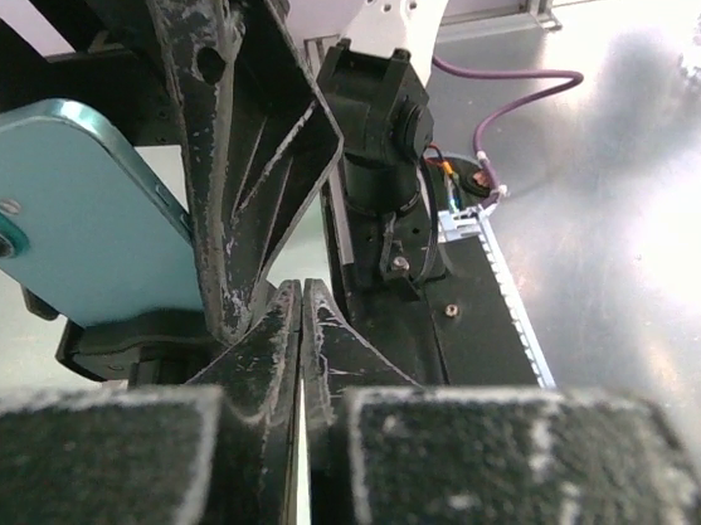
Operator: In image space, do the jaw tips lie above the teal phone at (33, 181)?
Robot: no
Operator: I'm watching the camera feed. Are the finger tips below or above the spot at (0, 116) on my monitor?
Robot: below
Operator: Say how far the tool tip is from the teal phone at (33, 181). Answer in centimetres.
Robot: 7.4
